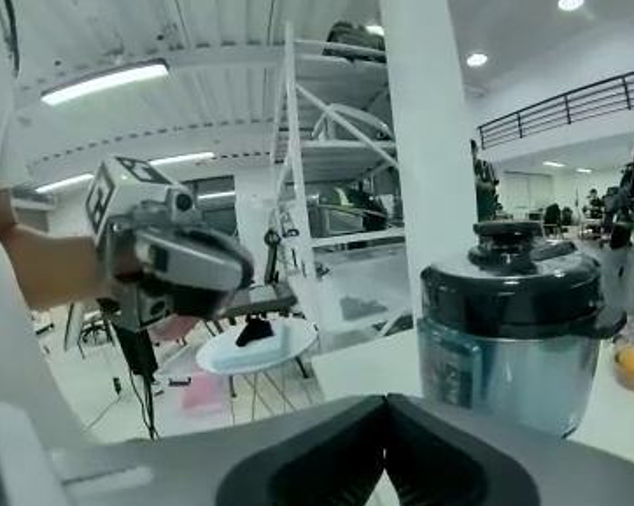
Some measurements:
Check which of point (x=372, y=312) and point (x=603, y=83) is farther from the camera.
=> Point (x=603, y=83).
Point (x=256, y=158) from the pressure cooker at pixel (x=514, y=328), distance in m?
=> 5.97 m.
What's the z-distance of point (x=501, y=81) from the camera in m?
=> 5.32 m.
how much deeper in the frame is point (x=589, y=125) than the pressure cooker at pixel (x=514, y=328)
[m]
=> 3.23 m.
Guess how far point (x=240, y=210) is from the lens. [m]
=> 5.69 m.
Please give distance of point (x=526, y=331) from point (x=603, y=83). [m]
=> 6.93 m.
